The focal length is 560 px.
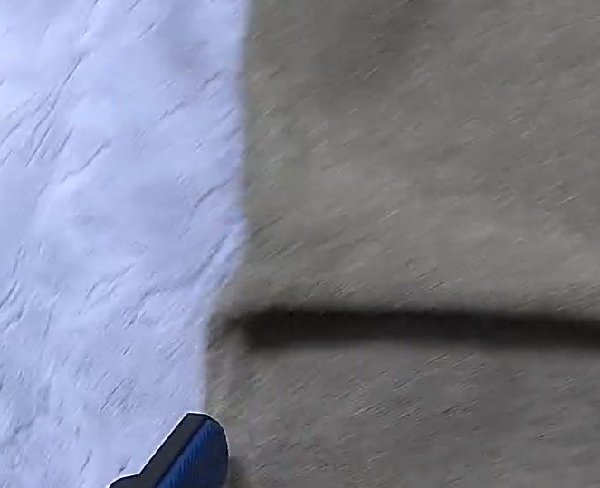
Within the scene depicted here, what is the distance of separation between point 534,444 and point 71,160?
0.530 ft

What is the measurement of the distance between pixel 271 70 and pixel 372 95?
0.032 metres

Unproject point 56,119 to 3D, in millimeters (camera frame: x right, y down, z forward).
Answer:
(-89, -43, 184)

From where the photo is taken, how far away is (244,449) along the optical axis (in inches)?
4.88

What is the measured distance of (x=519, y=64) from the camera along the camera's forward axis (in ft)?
0.468

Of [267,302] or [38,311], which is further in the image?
[38,311]

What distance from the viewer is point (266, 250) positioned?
13.7 centimetres

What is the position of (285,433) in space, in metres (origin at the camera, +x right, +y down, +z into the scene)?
(-0.005, 0.043, 0.123)

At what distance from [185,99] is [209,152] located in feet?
0.077

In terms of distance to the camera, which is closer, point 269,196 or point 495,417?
point 495,417

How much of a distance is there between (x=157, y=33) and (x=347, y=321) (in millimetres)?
127

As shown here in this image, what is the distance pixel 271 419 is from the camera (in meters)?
0.125

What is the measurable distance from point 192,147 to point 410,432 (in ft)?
0.338

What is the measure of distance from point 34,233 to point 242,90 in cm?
8.2

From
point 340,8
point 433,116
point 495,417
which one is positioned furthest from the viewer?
point 340,8

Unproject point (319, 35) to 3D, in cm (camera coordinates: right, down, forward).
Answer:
(0.4, -6.3, 16.1)

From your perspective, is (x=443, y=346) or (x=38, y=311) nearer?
(x=443, y=346)

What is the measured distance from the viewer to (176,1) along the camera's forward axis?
19.0cm

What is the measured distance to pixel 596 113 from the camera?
0.131 meters

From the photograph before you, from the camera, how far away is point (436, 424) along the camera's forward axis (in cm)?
11.5

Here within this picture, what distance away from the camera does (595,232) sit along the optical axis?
0.119 meters

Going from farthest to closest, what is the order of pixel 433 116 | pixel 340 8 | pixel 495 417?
pixel 340 8, pixel 433 116, pixel 495 417

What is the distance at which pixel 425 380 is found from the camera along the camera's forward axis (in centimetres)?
11.9
